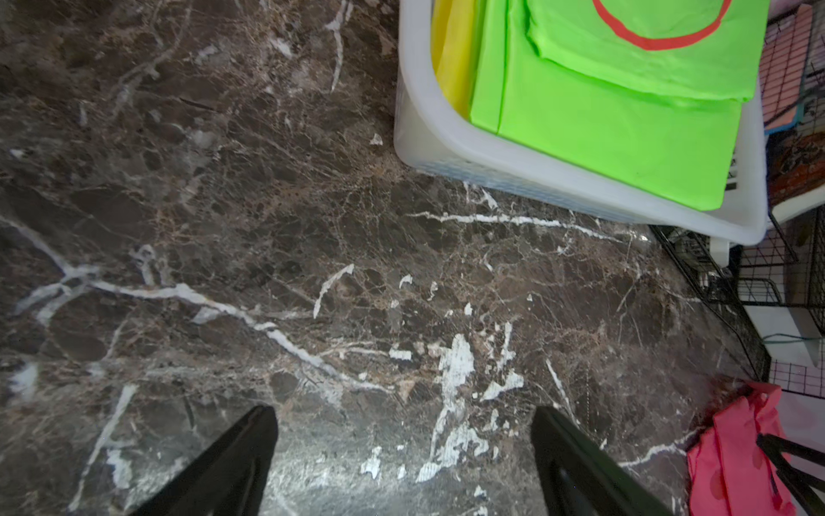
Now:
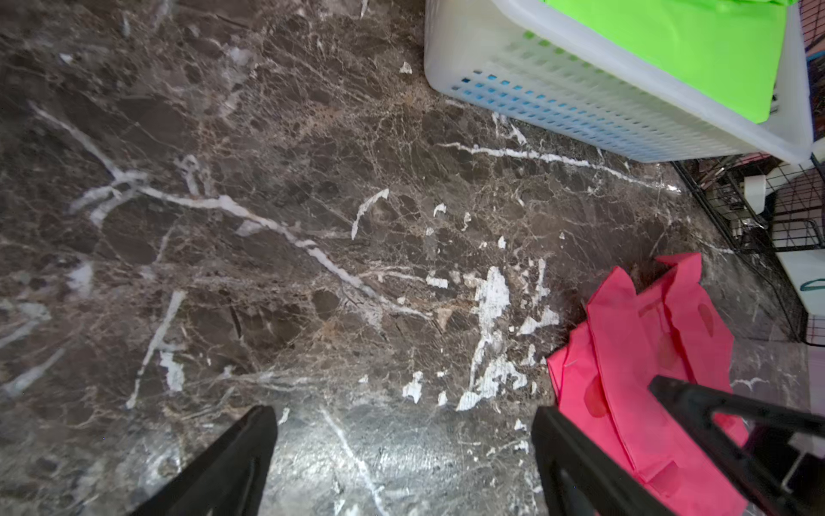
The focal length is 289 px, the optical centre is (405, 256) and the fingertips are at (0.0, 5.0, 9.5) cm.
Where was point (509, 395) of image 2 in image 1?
[470, 462]
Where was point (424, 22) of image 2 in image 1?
[395, 98]
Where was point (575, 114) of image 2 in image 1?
[538, 190]
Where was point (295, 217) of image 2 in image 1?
[255, 300]
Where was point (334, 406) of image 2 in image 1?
[289, 489]
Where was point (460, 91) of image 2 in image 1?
[428, 167]
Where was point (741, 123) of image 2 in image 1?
[690, 219]
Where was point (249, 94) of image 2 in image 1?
[211, 177]
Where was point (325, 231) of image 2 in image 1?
[285, 312]
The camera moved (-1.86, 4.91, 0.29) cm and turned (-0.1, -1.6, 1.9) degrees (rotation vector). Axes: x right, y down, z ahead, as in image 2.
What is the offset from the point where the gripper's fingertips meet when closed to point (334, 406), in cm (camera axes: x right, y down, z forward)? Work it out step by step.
Match in image 1: (289, 489)
Lens distortion: small
Without the rotation = (289, 489) rotated by (0.1, 1.6, -1.9) degrees = (306, 489)
Parallax in y = 489 − 406 = 83 px
Pixels from centre = 489 − 256 = 233 px
Depth = (focal length × move down − pixels from centre × move ahead) ÷ parallax = (289 × 4.91 − 233 × 0.29) ÷ 83 = (1418.99 − 67.57) ÷ 83 = 1351.42 ÷ 83 = 16.3 cm
Right of the camera ≈ -4.0 cm
Down from the camera ≈ 7.9 cm
From the fingertips = (right, down, depth) − fingertips = (-4.0, 7.9, 16.3) − (0.0, 5.0, 9.5) = (-4.0, 2.9, 6.8) cm
Would closing now pinch that exact spot? no
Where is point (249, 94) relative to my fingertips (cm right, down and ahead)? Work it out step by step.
Match in image 1: (211, 177)
Lens distortion: small
Without the rotation = (211, 177) rotated by (0.1, 1.6, -1.9) degrees = (220, 184)
Parallax in y = 184 − 94 = 90 px
Pixels from centre = 184 − 256 = -72 px
Depth = (focal length × move down − pixels from centre × move ahead) ÷ parallax = (289 × 4.91 − (-72) × 0.29) ÷ 90 = (1418.99 − (-20.88)) ÷ 90 = 1439.87 ÷ 90 = 16.0 cm
Right of the camera ≈ -8.7 cm
Down from the camera ≈ -8.4 cm
From the fingertips = (right, down, depth) − fingertips = (-8.7, -8.4, 16.0) − (0.0, 5.0, 9.5) = (-8.7, -13.4, 6.5) cm
Would closing now pinch that exact spot? no
